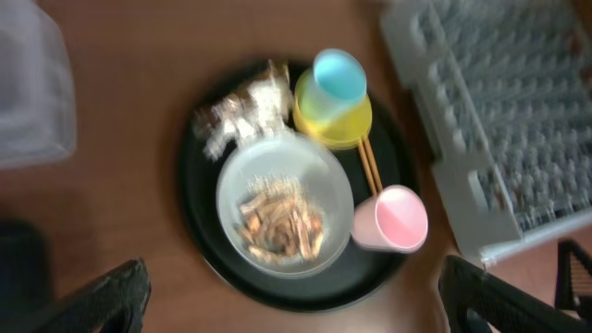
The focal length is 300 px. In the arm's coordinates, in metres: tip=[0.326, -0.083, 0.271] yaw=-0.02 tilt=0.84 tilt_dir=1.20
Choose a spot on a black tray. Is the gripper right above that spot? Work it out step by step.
Black tray: pixel (319, 292)
Spot straight below the gripper: (210, 267)
Error right in the picture ~ 0.139 m
Error up in the picture ~ -0.030 m
Picture right, in the arm's axes = (cos(yaw), sin(yaw)) = (cos(-0.02), sin(-0.02)) = (1.000, -0.020)
Picture up, in the arm's axes = (-sin(yaw), cos(yaw)) = (0.020, 1.000)
Move = error right * picture right + error up * picture up = 0.139 * (1.000, -0.020) + (-0.030) * (0.020, 1.000) = (0.138, -0.033) m
Goal = tip + move = (0.326, -0.083) + (0.138, -0.033) = (0.464, -0.116) m
Length of the move = sqrt(0.138**2 + (-0.033)**2) = 0.142 m
Lined up (within 0.02 m)? 0.142 >= 0.02, so no
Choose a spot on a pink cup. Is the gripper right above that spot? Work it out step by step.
Pink cup: pixel (391, 215)
Spot straight below the gripper: (210, 267)
Error right in the picture ~ 0.219 m
Error up in the picture ~ 0.064 m
Picture right, in the arm's axes = (cos(yaw), sin(yaw)) = (cos(-0.02), sin(-0.02)) = (1.000, -0.020)
Picture up, in the arm's axes = (-sin(yaw), cos(yaw)) = (0.020, 1.000)
Move = error right * picture right + error up * picture up = 0.219 * (1.000, -0.020) + 0.064 * (0.020, 1.000) = (0.220, 0.060) m
Goal = tip + move = (0.326, -0.083) + (0.220, 0.060) = (0.546, -0.023) m
Length of the move = sqrt(0.220**2 + 0.060**2) = 0.228 m
Lined up (within 0.02 m)? 0.228 >= 0.02, so no
